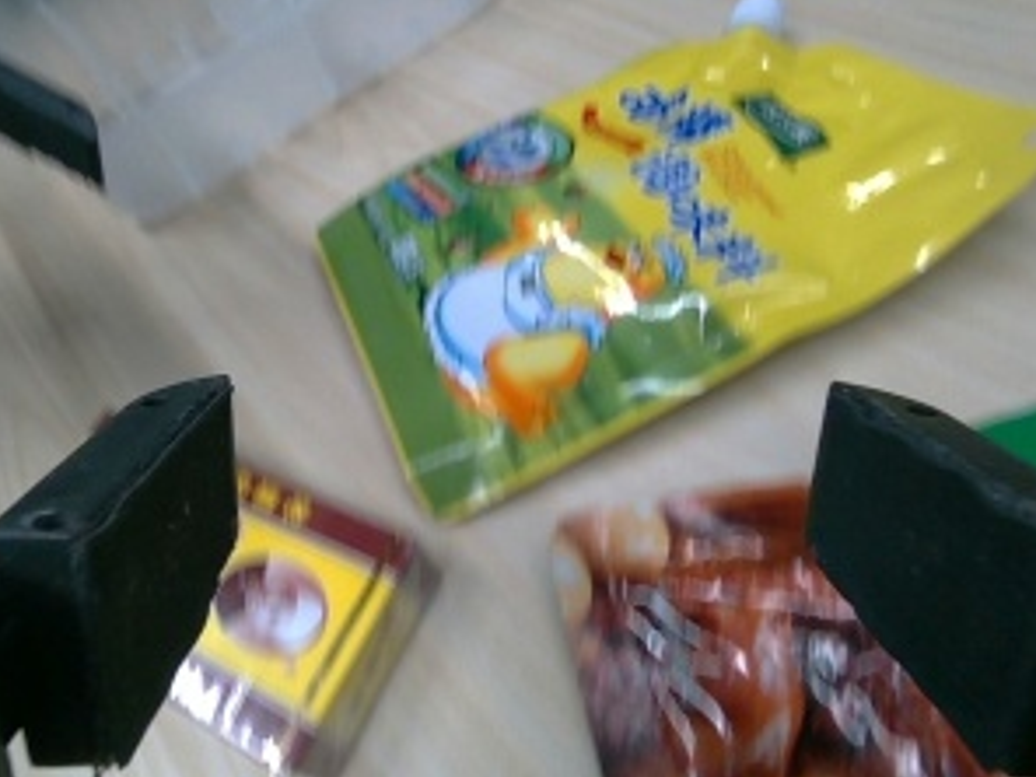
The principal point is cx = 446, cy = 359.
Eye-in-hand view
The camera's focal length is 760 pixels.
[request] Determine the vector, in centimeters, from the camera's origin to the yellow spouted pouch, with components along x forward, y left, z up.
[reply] (22.9, -4.0, 2.9)
